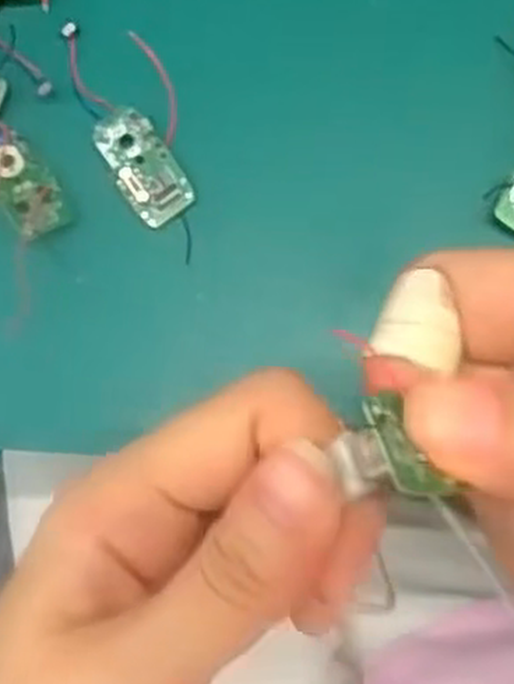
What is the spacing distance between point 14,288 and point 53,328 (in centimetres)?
1.8

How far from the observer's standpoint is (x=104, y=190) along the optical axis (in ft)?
1.02

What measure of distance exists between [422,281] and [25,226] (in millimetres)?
155

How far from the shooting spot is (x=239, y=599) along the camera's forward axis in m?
0.17

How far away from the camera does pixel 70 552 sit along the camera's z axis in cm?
18.2

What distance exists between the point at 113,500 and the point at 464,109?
187 mm

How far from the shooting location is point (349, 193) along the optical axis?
0.31 metres

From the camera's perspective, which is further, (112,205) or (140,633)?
(112,205)

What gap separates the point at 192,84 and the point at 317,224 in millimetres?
61

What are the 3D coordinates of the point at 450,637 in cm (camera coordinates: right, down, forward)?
(8.5, 13.0, 43.7)

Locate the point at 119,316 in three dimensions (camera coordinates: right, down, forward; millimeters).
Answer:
(-43, -8, 306)

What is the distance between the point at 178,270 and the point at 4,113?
76mm

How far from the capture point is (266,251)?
1.017 feet

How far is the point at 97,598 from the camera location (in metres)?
0.18

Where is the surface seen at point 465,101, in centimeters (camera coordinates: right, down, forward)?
(6.4, -7.4, 31.3)

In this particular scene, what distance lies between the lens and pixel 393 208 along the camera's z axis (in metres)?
0.31

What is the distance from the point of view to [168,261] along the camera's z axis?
30.9 centimetres

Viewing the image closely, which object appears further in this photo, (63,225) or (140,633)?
(63,225)

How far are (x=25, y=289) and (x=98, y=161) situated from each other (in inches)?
1.83

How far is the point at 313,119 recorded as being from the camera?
1.048 ft

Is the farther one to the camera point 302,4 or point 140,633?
point 302,4
